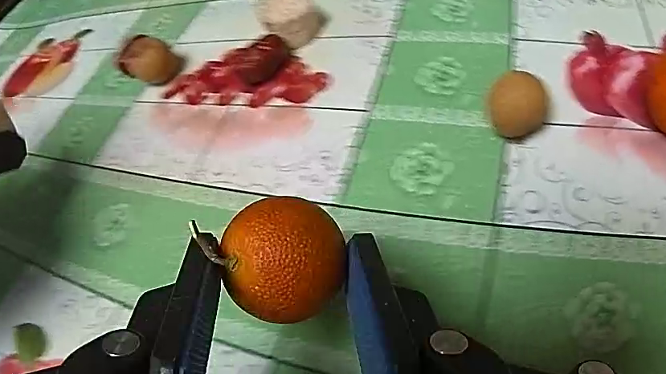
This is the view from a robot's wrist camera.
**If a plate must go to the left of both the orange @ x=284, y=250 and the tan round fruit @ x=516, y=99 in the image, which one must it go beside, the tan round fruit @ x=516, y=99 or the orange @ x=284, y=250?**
The orange.

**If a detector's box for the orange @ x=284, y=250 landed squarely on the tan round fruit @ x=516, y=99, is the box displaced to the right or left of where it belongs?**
Right.

